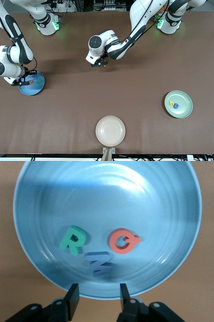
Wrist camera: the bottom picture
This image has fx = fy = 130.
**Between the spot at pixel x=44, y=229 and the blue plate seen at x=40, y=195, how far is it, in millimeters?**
39 millimeters.

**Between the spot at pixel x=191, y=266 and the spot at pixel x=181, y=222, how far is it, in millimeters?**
81 millimeters.

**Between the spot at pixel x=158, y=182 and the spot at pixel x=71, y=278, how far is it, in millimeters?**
161 millimeters.

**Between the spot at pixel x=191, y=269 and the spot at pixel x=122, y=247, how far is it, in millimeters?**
115 millimeters.

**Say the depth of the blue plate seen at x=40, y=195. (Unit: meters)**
0.135 meters.

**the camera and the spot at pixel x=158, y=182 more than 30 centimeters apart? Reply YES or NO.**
NO.

